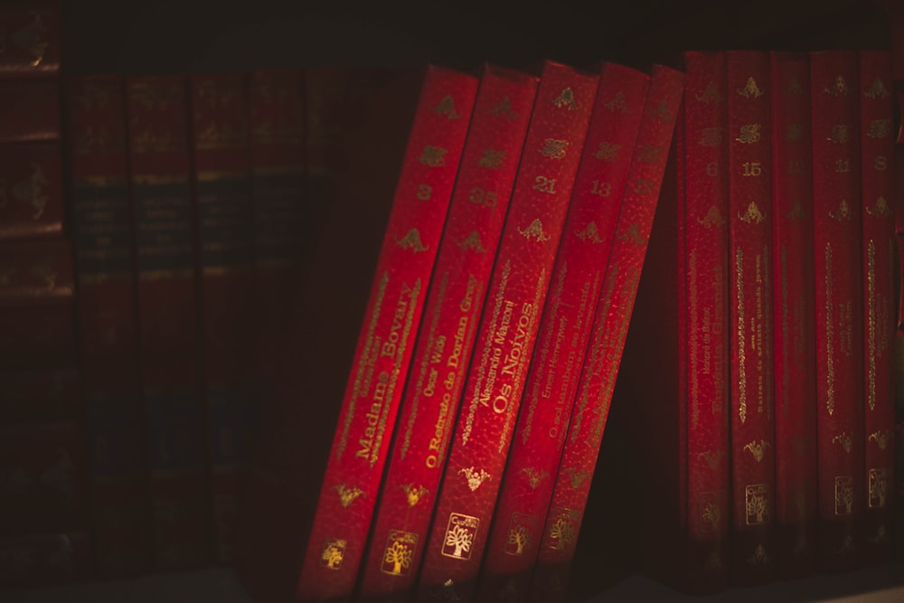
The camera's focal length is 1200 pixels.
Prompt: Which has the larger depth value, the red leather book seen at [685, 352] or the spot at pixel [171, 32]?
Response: The spot at pixel [171, 32]

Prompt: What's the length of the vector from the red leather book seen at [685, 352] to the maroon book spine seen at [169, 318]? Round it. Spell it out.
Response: Twenty-one centimetres

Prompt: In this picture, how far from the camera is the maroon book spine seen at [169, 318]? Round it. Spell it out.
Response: Forty-nine centimetres

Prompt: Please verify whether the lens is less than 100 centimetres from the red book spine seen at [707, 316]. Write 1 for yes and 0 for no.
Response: 1

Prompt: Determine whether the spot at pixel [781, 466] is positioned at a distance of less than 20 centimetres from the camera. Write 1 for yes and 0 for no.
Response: 0

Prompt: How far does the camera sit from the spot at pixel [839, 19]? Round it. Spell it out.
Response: Fifty-three centimetres

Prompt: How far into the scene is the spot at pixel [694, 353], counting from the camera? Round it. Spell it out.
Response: Forty-seven centimetres

